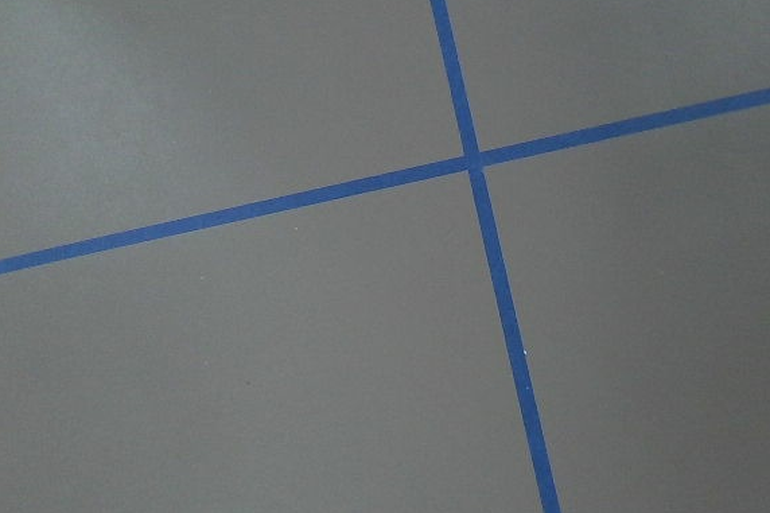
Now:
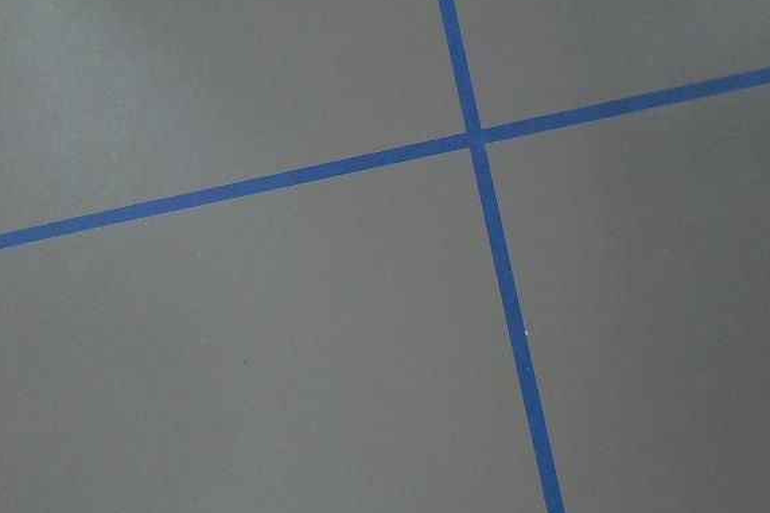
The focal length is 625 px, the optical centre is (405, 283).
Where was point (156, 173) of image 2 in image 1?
[160, 196]
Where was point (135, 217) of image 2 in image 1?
[139, 240]
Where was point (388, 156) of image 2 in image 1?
[388, 179]
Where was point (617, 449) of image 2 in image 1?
[617, 468]
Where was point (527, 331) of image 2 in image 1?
[526, 352]
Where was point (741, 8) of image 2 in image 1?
[734, 32]
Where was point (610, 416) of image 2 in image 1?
[610, 436]
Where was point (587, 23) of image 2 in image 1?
[583, 47]
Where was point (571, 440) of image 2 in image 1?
[571, 460]
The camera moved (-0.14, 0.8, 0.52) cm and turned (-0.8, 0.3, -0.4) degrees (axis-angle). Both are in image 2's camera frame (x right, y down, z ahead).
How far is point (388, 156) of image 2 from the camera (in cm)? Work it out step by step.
Same point in image 1: (388, 179)
Lens distortion: small
Corrected for the turn = (388, 179) rotated by (0.8, -0.3, 0.4) degrees = (385, 170)
Shift in y = 170 - 156 = 14 px
Pixels from centre = 170 - 283 = -113 px
Depth = (focal length * move down - pixels from centre * move ahead) / shift = (625 * 0.8 - (-113) * 0.52) / 14 = (500 - (-58.76)) / 14 = 558.76 / 14 = 39.9 cm
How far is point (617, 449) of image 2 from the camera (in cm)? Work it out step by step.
Same point in image 1: (617, 468)
Lens distortion: small
Corrected for the turn = (617, 468) rotated by (0.8, -0.3, 0.4) degrees = (611, 460)
Shift in y = 460 - 449 = 11 px
Pixels from centre = 460 - 283 = 177 px
Depth = (focal length * move down - pixels from centre * move ahead) / shift = (625 * 0.8 - 177 * 0.52) / 11 = (500 - 92.04) / 11 = 407.96 / 11 = 37.1 cm
